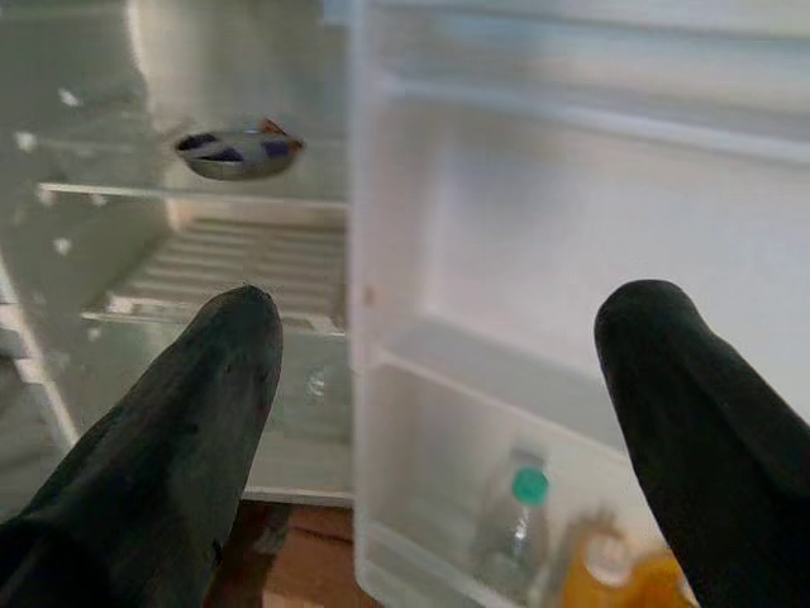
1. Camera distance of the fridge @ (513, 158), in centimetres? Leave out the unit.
33.0
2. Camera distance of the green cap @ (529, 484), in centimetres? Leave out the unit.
42.6
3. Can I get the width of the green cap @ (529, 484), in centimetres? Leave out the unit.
2.9
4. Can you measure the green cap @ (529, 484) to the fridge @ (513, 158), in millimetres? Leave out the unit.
267
